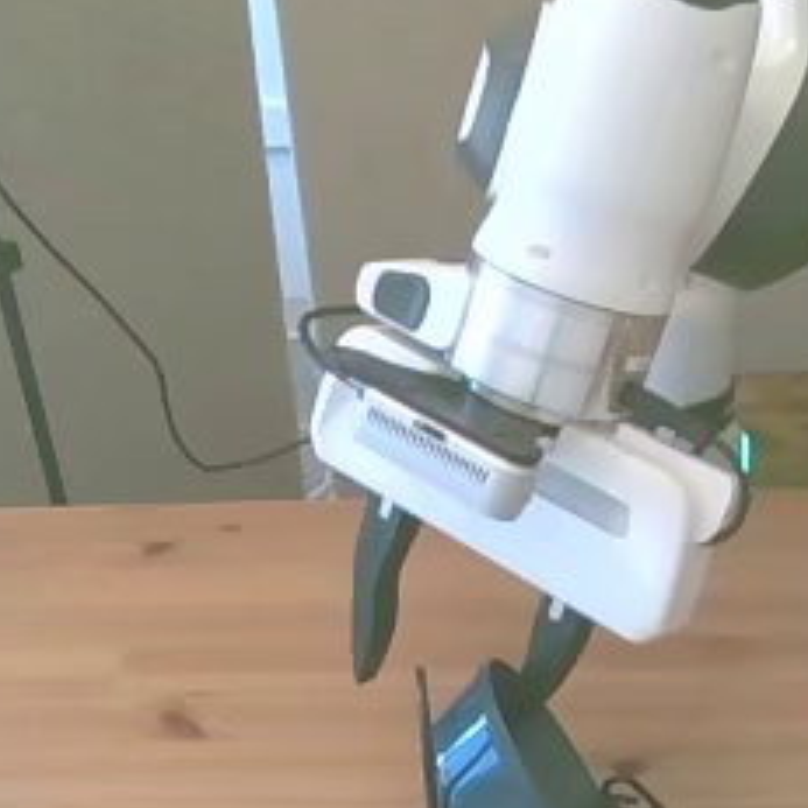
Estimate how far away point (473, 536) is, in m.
0.608
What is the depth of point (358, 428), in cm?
63.3
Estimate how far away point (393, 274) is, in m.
0.592
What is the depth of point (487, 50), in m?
0.577
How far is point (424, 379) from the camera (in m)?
0.600
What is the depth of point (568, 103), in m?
0.511
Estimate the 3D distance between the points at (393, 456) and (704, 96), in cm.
20.7
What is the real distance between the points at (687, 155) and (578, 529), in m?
0.154
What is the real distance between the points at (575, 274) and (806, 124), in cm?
15.1
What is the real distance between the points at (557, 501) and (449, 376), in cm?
7.4
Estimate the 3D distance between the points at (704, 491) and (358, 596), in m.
0.188
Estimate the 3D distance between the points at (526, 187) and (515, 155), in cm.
1.3
